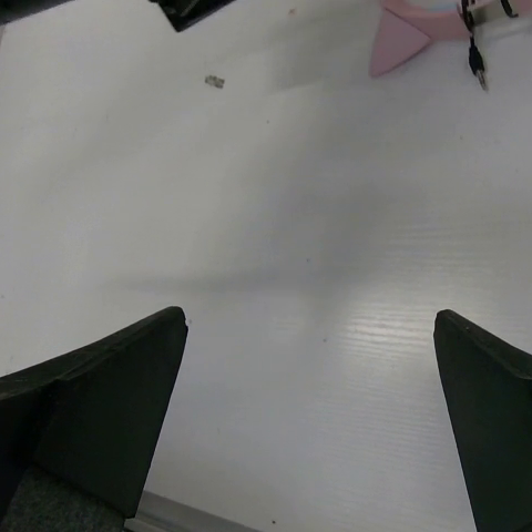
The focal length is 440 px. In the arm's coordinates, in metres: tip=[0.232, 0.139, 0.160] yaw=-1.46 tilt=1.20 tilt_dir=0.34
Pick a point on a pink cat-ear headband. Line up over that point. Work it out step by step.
Pink cat-ear headband: at (409, 28)
Going straight down, the gripper lands at: (437, 346)
Error right in the image ≈ -0.001 m
Error up in the image ≈ 0.235 m
Image right, in the arm's axes = (cos(yaw), sin(yaw)) = (cos(-1.46), sin(-1.46)) = (0.111, -0.994)
Image up, in the arm's axes = (-sin(yaw), cos(yaw)) = (0.994, 0.111)
Move = error right × image right + error up × image up = -0.001 × (0.111, -0.994) + 0.235 × (0.994, 0.111) = (0.233, 0.027) m
Goal = tip + move = (0.232, 0.139) + (0.233, 0.027) = (0.465, 0.166) m
Distance to move = √(0.233² + 0.027²) = 0.235 m
Lined up before the move (within 0.02 m)? 0.235 ≥ 0.02, so no
